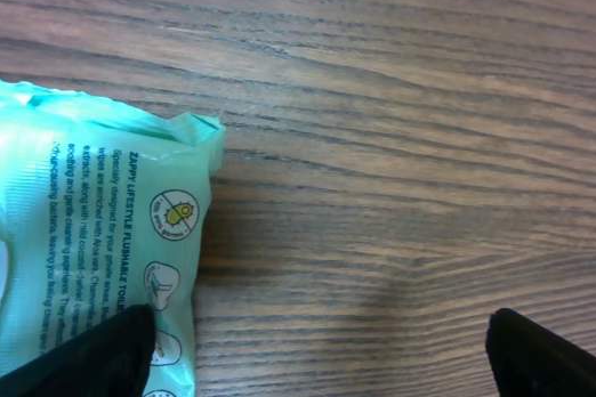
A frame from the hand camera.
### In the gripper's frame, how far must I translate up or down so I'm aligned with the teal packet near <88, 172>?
Up 3.8cm.

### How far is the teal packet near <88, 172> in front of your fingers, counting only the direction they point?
0.9cm.

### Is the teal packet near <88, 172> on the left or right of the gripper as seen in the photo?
Left.

